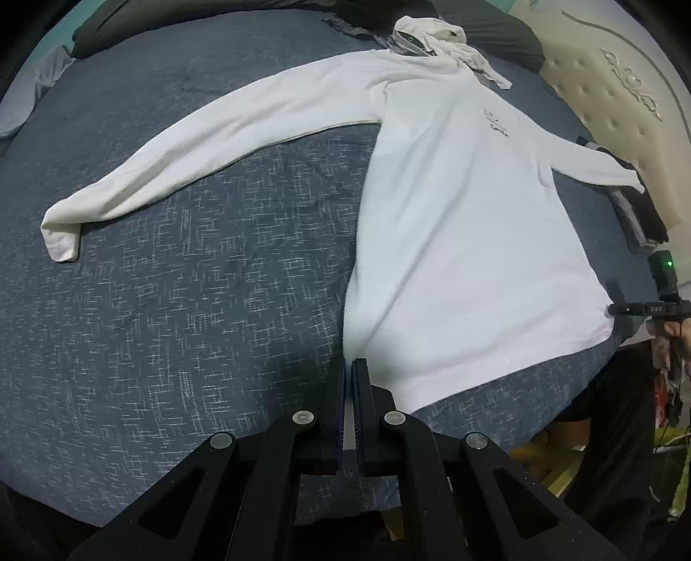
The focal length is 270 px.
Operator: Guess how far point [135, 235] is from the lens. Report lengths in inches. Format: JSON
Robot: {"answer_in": 7.7}
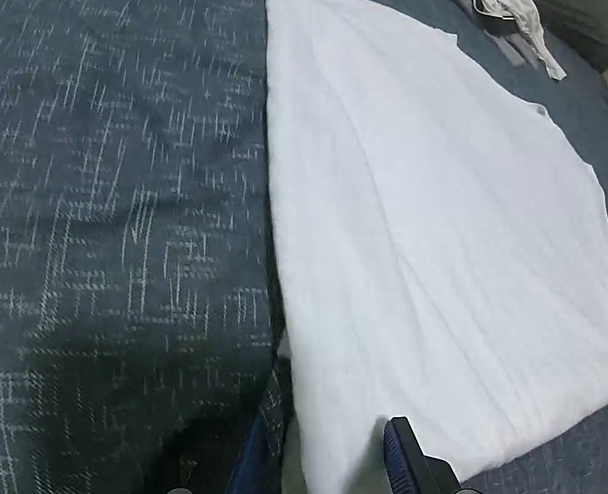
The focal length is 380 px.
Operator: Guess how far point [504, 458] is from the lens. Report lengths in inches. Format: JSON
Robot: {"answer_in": 6.7}
